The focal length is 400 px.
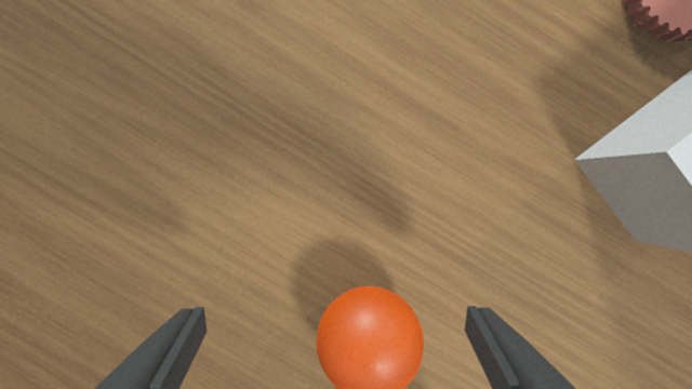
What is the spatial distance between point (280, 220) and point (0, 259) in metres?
0.10

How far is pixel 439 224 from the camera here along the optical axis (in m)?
0.14

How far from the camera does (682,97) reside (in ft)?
0.41

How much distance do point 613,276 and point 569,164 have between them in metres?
0.04

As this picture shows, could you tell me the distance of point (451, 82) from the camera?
0.469 ft

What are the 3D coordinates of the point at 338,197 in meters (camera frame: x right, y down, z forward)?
(-0.003, 0.001, 0.145)

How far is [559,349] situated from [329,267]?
91mm

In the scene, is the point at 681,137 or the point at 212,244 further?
the point at 212,244

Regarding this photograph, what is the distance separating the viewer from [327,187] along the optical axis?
0.14 metres

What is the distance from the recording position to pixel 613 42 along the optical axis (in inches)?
5.60

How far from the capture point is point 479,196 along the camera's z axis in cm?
14.4

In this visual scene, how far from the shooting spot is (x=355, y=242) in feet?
0.48

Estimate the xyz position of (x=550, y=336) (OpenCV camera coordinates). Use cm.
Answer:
(7.6, 5.3, 14.6)

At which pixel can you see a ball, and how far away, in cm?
(370, 340), 11.3 cm

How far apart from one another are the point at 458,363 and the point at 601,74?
11.8cm

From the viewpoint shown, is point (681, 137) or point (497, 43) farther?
point (497, 43)

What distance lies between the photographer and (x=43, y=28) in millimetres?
142
